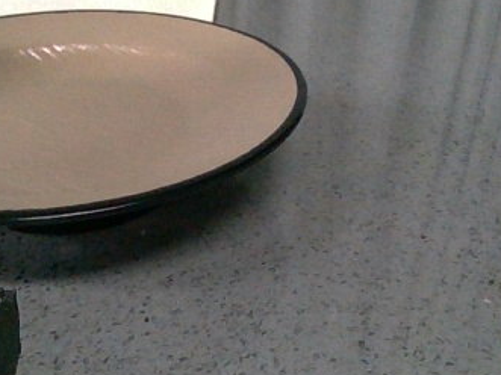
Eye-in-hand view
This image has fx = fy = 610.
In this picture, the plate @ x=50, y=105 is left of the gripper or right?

left

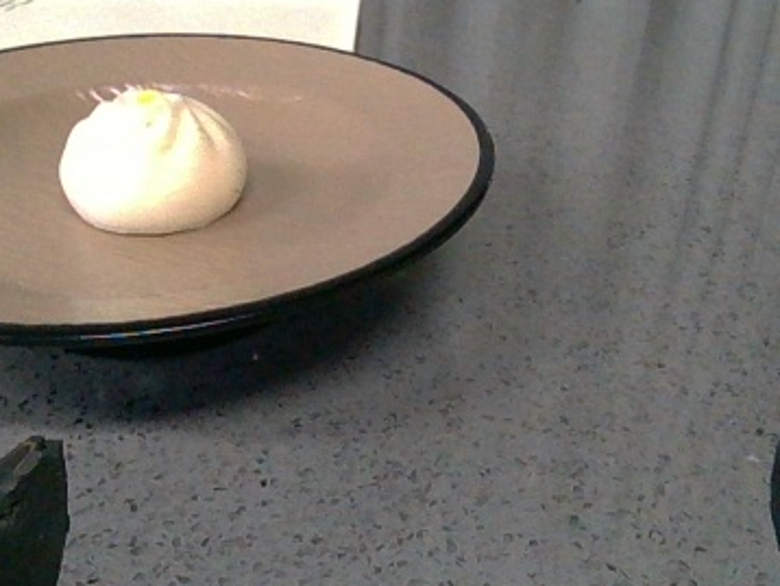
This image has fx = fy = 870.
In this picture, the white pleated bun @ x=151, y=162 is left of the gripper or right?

left

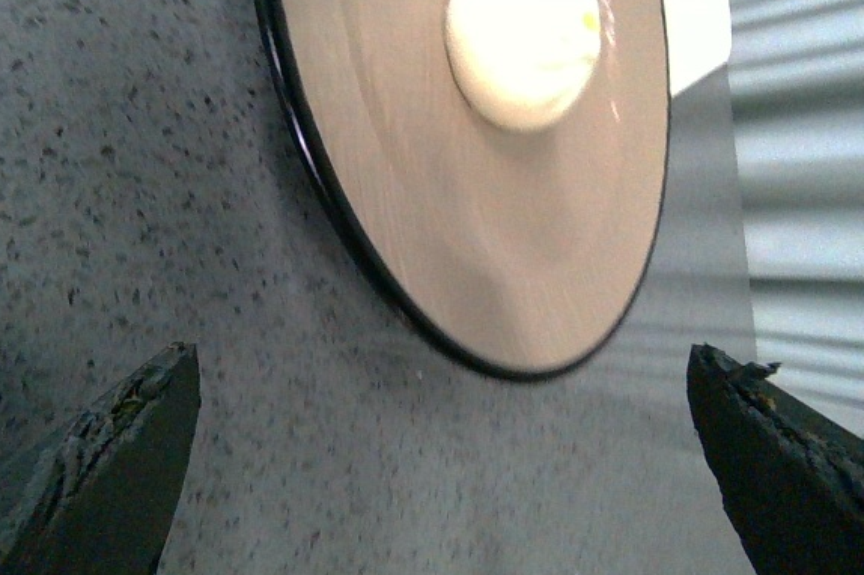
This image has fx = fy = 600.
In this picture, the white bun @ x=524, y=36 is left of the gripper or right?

right

